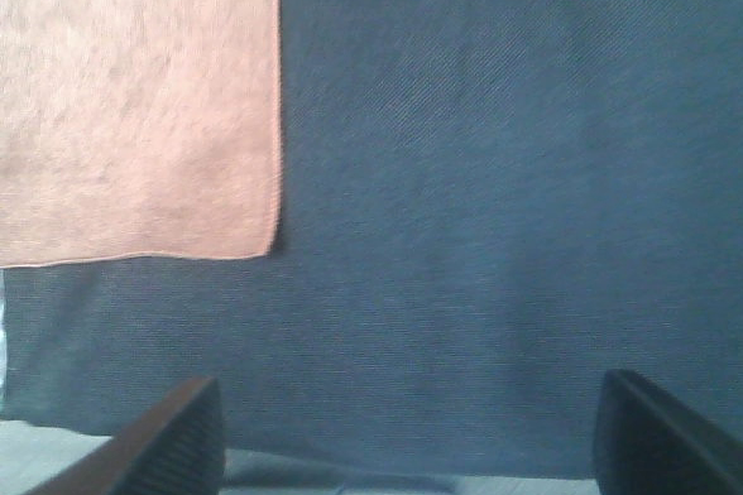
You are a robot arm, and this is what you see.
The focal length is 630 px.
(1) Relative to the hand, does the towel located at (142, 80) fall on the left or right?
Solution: Relative to my fingers, the towel located at (142, 80) is on my left.
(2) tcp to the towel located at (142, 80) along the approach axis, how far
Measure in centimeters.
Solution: Ignoring sideways offset, the towel located at (142, 80) is ahead of the fingertips along the tool axis by 26.5 cm.
